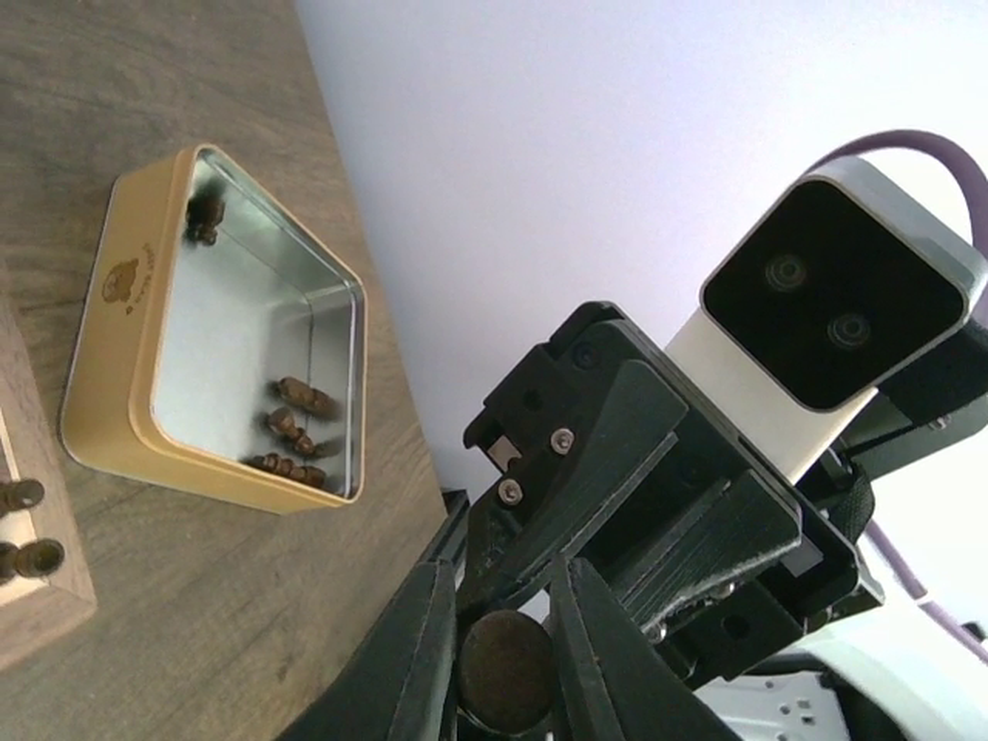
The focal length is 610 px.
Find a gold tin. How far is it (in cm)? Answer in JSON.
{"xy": [108, 326], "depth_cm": 30.0}
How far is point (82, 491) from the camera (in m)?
0.291
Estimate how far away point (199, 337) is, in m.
0.382
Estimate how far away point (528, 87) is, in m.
0.619
